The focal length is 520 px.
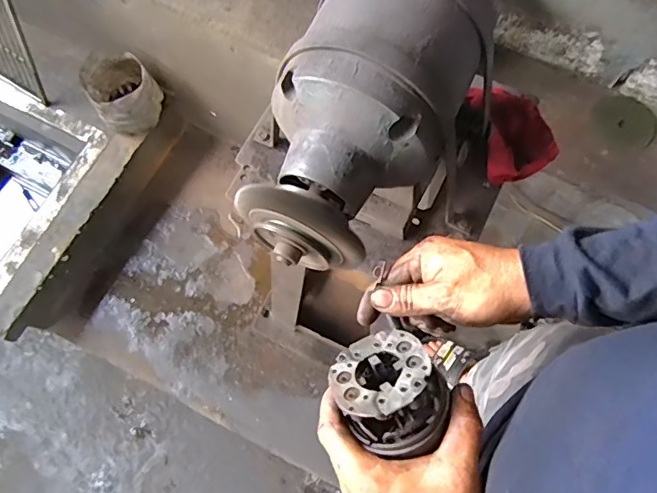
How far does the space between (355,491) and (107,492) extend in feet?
6.389

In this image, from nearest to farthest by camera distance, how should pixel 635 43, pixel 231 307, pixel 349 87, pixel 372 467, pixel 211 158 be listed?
1. pixel 372 467
2. pixel 349 87
3. pixel 635 43
4. pixel 231 307
5. pixel 211 158

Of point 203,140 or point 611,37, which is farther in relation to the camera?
point 203,140

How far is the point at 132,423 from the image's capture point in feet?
6.548

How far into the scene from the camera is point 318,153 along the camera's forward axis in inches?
16.94

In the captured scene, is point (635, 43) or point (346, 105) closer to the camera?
point (346, 105)

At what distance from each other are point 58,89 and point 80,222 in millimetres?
418

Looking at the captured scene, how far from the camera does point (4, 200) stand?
171.0 centimetres

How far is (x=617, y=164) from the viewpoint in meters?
0.899

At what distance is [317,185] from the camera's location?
1.423 ft

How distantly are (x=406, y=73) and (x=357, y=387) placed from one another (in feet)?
0.806

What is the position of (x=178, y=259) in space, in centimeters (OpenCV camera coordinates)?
(-40.4, 3.5, 139.1)

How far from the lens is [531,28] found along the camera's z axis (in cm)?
89.4

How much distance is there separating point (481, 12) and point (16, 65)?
4.427 ft

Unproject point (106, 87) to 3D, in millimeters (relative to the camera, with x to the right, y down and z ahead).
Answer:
(-575, -410, 1340)

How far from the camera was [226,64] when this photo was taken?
1.116 m

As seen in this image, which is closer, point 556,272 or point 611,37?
point 556,272

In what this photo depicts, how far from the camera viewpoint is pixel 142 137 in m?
1.352

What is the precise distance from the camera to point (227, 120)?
4.503ft

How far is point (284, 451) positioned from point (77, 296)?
0.649m

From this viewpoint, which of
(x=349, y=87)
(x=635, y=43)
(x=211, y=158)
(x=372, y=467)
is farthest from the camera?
(x=211, y=158)

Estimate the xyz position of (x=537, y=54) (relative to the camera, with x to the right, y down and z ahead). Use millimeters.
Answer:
(376, -346, 938)

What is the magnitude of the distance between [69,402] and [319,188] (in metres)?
1.997
